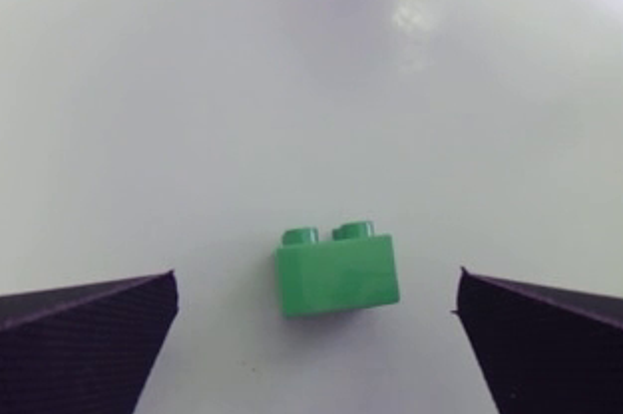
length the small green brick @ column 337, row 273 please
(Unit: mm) Looks like 31 millimeters.
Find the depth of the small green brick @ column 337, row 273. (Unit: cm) 12 centimeters.
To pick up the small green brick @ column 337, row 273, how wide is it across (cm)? Around 2 centimeters, I'd say.
